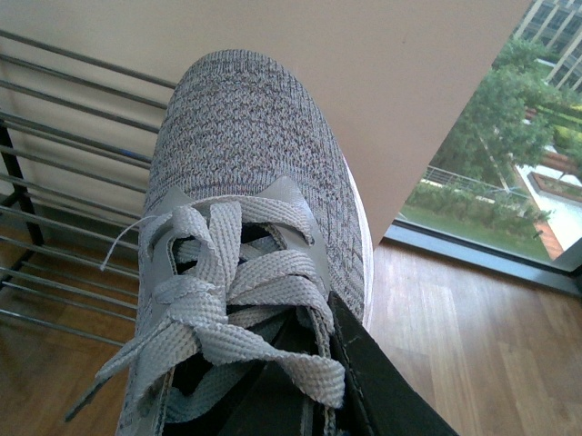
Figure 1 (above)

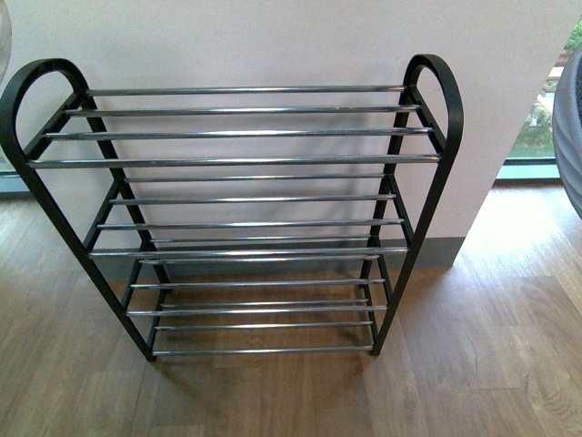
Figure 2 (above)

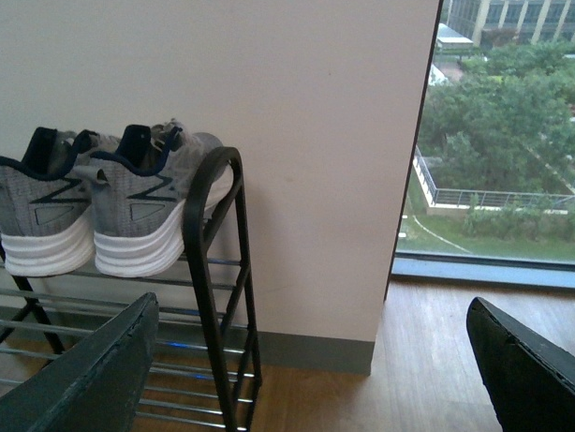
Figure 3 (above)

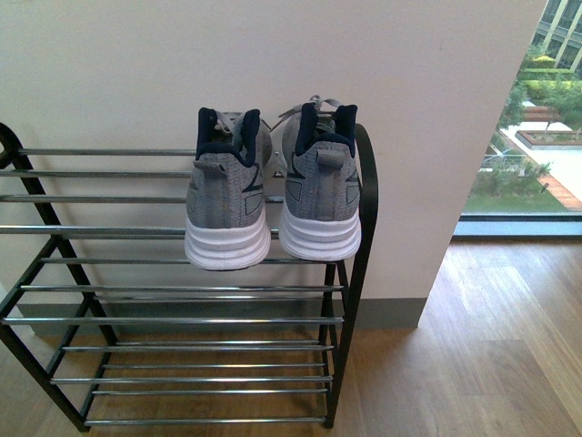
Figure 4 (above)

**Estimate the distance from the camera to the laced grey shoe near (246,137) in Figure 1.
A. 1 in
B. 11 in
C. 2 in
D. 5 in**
D

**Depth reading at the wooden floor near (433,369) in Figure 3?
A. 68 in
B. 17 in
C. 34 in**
C

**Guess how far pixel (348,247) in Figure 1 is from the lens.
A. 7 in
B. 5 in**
B

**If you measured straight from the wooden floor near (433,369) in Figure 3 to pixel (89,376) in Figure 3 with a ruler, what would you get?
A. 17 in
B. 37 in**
B

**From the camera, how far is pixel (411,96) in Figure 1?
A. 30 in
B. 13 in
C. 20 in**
C

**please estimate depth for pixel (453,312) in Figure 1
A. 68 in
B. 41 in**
B

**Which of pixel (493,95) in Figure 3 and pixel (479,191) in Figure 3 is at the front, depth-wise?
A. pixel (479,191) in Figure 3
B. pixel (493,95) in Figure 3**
B

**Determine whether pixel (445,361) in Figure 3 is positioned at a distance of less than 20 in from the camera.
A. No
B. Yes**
A

